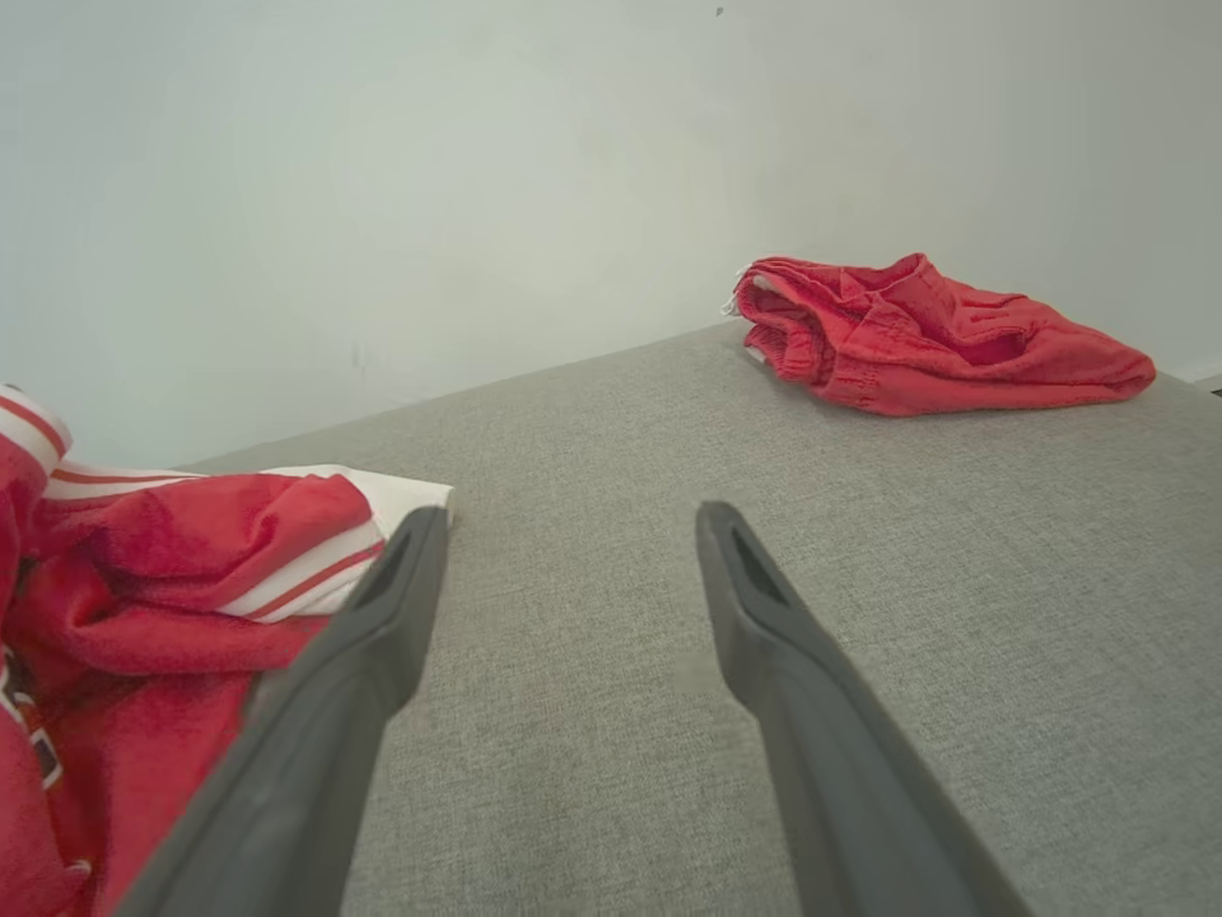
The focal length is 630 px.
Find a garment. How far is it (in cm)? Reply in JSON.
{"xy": [901, 341], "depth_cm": 28.6}
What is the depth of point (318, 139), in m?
0.509
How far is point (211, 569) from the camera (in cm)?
21.1
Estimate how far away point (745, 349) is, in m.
0.408
